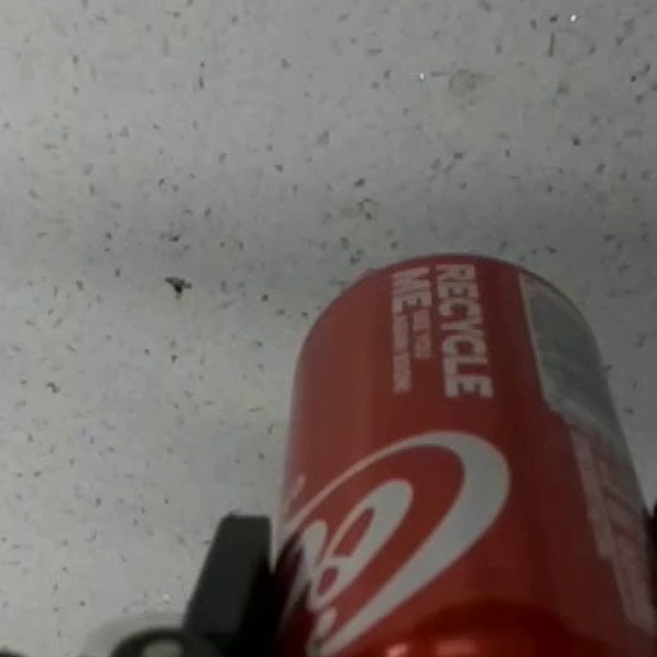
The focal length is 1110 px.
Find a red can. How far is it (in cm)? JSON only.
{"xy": [477, 642], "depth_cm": 12.4}
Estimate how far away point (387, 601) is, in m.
0.132
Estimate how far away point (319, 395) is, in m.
0.176
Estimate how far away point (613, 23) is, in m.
0.288
